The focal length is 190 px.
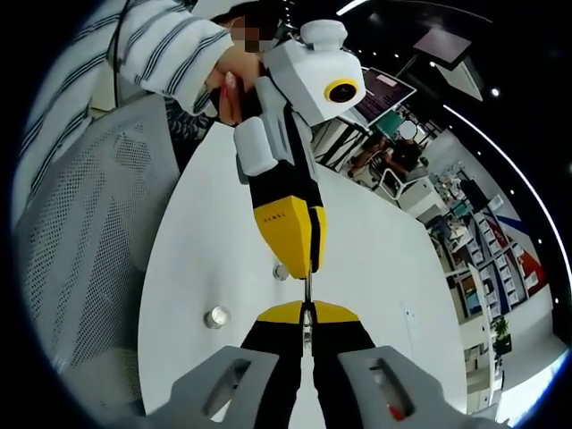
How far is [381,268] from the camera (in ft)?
1.501

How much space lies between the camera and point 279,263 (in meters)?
0.308

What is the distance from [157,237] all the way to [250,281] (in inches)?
6.03

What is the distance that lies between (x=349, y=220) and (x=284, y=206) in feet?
1.410

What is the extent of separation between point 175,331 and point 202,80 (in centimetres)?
26.3

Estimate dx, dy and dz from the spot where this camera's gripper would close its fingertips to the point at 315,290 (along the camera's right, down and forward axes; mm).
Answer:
(26, 64, 187)

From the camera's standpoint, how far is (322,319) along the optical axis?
0.085 m

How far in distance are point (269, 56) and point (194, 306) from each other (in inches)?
10.73

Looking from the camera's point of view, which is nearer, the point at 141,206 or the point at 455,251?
the point at 141,206

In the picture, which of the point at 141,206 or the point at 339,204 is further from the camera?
the point at 339,204

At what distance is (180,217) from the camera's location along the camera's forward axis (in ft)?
0.825

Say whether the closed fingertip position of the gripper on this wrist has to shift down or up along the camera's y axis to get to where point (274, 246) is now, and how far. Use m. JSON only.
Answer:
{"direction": "up", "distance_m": 0.046}

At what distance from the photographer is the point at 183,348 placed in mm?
154

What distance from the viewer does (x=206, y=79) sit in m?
0.112

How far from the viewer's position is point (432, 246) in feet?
2.833

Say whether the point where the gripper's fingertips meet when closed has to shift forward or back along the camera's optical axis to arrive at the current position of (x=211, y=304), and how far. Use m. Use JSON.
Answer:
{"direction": "forward", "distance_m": 0.084}

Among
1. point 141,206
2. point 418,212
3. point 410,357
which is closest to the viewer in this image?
point 141,206

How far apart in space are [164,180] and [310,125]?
25.9 centimetres

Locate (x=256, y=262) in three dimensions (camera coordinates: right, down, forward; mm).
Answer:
(-64, 70, 287)

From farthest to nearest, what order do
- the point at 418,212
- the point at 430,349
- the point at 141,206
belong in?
1. the point at 418,212
2. the point at 430,349
3. the point at 141,206

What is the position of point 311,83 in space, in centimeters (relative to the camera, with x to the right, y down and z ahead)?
(0.9, -9.2, 10.6)

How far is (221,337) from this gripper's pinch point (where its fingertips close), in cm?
14.9

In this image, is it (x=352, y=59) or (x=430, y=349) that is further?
(x=430, y=349)

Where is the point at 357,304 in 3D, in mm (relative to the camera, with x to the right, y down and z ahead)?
(120, 175, 342)

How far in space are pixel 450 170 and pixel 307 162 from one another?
6.209 metres

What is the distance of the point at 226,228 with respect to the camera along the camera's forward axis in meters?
0.290

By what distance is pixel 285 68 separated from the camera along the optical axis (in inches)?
3.66
